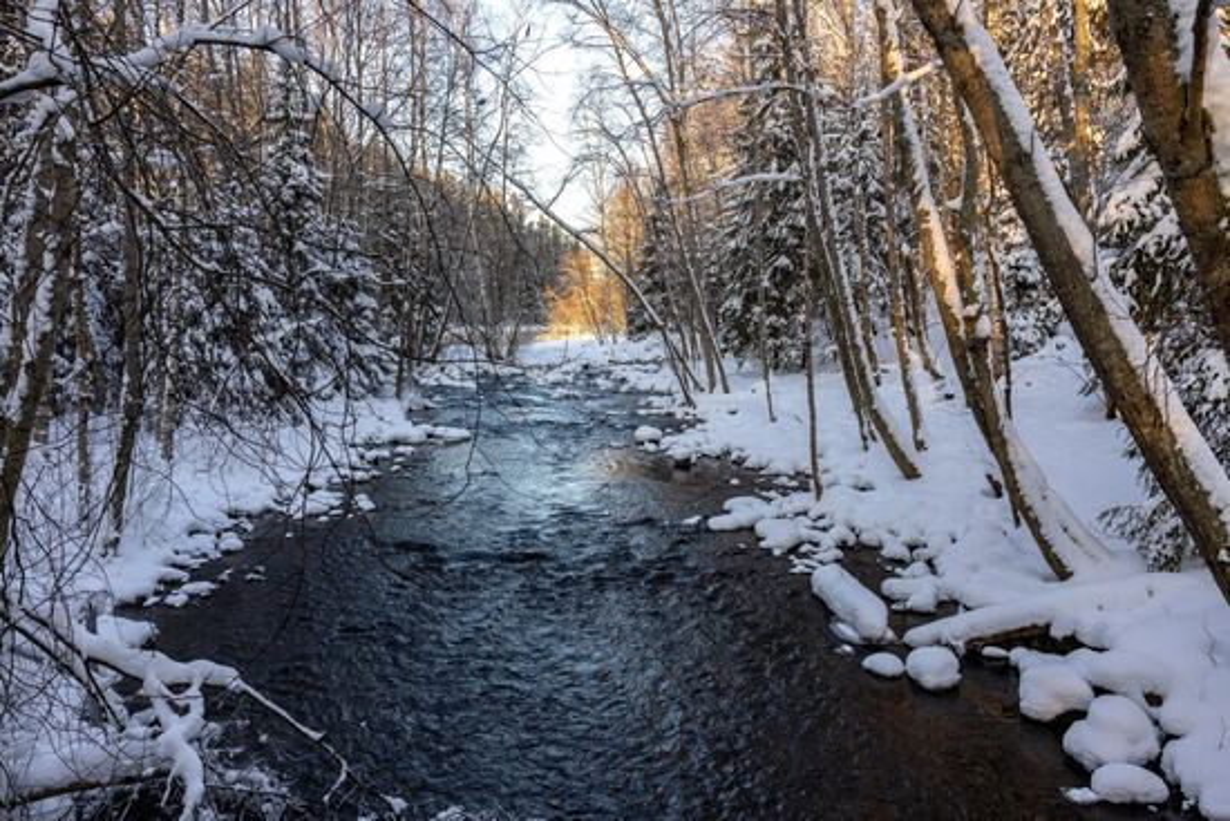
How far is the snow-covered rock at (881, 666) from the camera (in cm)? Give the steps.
Opposite edges: (861, 665), (904, 665)
True size: about 32.5 cm
Size in the image = 904 - 861 = 43 px
Focal length: about 800 px
Distance = focal length * true size / size in the image = 800 * 32.5 / 43 = 604.7 cm
